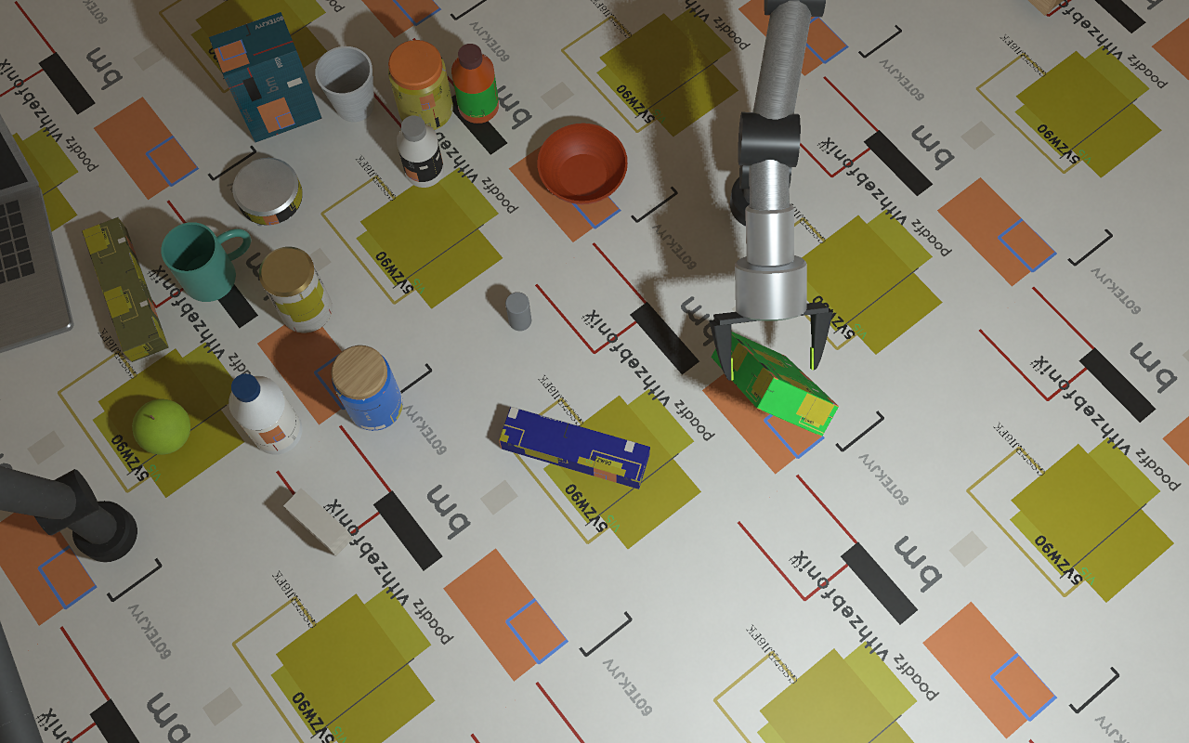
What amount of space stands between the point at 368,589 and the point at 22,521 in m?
0.431

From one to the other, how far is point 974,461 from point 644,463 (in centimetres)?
40.5

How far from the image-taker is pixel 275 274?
1.643m

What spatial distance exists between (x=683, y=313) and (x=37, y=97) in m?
0.925

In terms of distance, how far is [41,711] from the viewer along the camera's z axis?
5.211ft

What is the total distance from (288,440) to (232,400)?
11.0 cm

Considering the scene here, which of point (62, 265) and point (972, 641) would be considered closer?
point (972, 641)

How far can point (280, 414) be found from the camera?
1602 mm

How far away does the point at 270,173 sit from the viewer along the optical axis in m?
1.789

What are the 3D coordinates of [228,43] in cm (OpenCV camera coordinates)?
(-45.4, -40.6, 171.1)

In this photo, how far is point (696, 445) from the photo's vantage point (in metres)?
1.691

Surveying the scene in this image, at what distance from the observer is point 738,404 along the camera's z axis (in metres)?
1.708

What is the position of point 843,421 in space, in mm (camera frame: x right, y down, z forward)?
(307, 61, 1699)

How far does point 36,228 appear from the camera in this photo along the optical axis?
5.876 ft

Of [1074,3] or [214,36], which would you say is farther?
[1074,3]

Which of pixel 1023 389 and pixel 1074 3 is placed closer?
pixel 1023 389

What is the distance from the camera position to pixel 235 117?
1.859 meters
